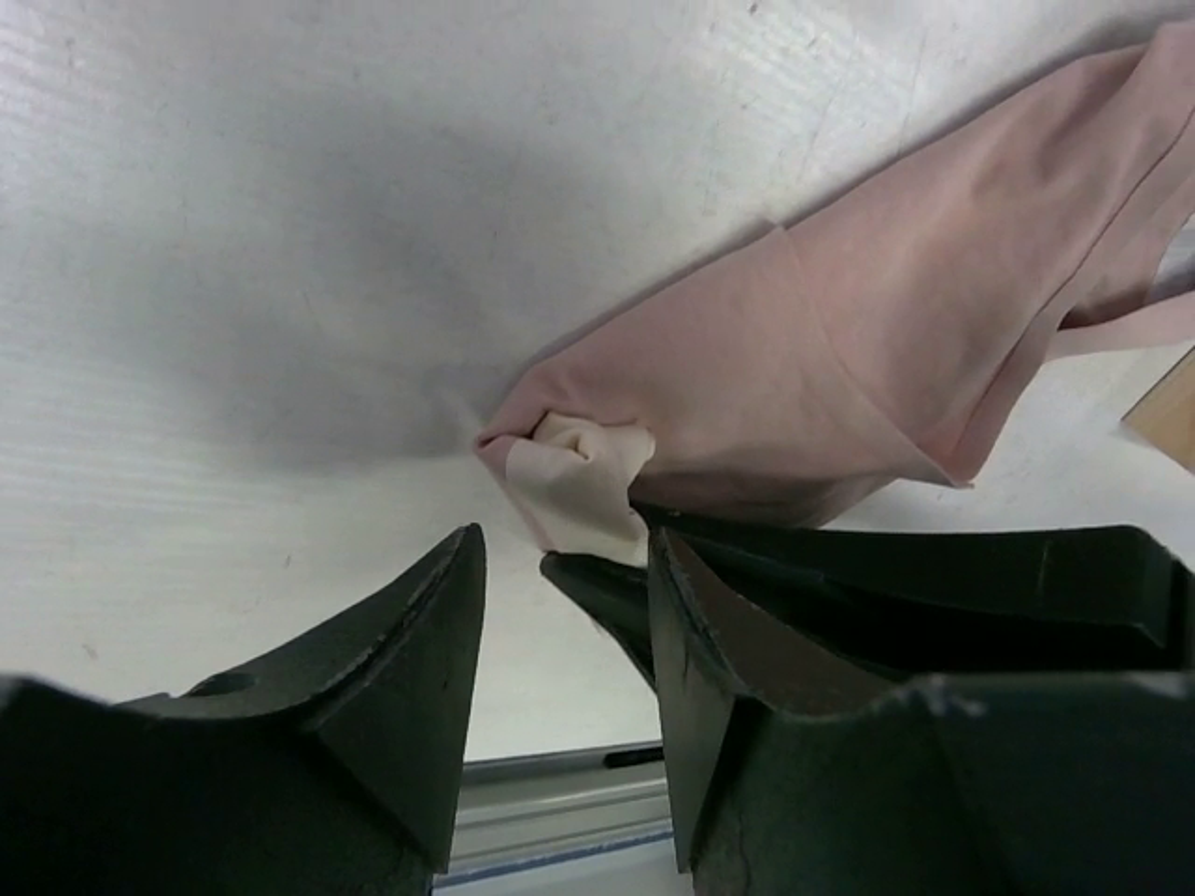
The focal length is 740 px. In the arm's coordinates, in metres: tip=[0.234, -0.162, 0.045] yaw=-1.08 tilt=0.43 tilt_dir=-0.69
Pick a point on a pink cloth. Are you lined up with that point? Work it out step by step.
Pink cloth: pixel (861, 350)
Going straight down, the gripper lands at: (548, 500)
Error right in the image ~ 0.088 m
Error up in the image ~ 0.010 m
Image right, in the arm's axes = (cos(yaw), sin(yaw)) = (cos(-1.08), sin(-1.08)) = (0.471, -0.882)
Image up, in the arm's axes = (-sin(yaw), cos(yaw)) = (0.882, 0.471)
Move = error right * image right + error up * image up = 0.088 * (0.471, -0.882) + 0.010 * (0.882, 0.471) = (0.050, -0.073) m
Goal = tip + move = (0.234, -0.162) + (0.050, -0.073) = (0.284, -0.235) m
Length of the move = sqrt(0.050**2 + (-0.073)**2) = 0.088 m
Lined up (within 0.02 m)? 0.088 >= 0.02, so no
